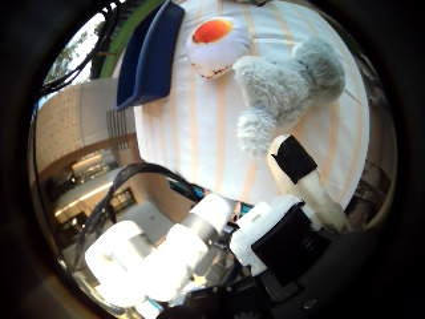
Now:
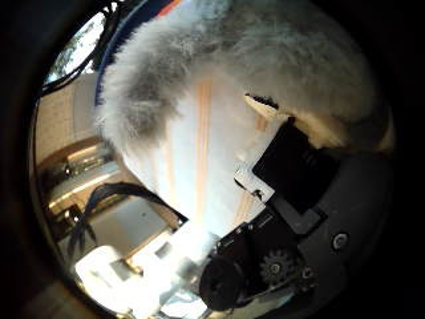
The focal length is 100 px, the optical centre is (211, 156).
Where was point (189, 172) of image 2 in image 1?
[210, 139]
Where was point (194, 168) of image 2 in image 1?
[215, 135]
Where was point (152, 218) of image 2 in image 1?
[160, 220]
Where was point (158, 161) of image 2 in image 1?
[182, 139]
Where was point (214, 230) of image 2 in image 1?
[231, 191]
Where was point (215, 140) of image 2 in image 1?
[229, 111]
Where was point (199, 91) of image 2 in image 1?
[217, 83]
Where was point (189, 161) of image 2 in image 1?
[211, 131]
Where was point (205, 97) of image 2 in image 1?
[221, 87]
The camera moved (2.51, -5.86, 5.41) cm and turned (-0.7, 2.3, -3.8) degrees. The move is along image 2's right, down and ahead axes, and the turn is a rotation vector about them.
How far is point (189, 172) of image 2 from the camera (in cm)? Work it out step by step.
In image 1: (210, 139)
Lens distortion: small
Without the rotation = (210, 139) rotated by (0.7, -2.3, 3.8) degrees = (207, 138)
Disparity in y = 138 - 172 = -34 px
Pixels from centre = 138 - 156 = -18 px
Depth = (focal length * move down - pixels from centre * move ahead) / disparity = (100 * (-5.86) - (-18) * 5.41) / (-34) = (-586 - (-97.38)) / (-34) = -488.62 / (-34) = 14.4 cm
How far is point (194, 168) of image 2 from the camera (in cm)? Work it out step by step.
In image 1: (215, 135)
Lens distortion: small
Without the rotation = (215, 135) rotated by (0.7, -2.3, 3.8) degrees = (212, 134)
Disparity in y = 134 - 168 = -34 px
Pixels from centre = 134 - 156 = -22 px
Depth = (focal length * move down - pixels from centre * move ahead) / disparity = (100 * (-5.86) - (-22) * 5.41) / (-34) = (-586 - (-119.02)) / (-34) = -466.98 / (-34) = 13.7 cm
